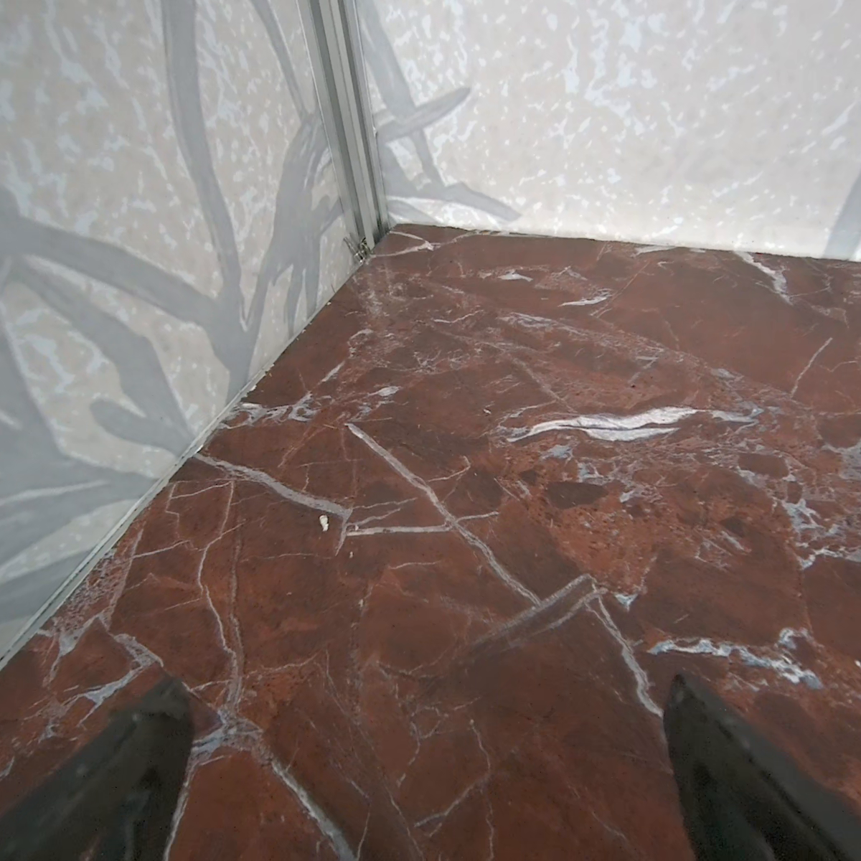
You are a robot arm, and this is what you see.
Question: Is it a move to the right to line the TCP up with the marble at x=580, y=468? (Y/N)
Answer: Y.

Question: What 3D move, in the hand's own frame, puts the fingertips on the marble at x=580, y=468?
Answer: Right 7.9 cm, down 3.6 cm, forward 14.4 cm.

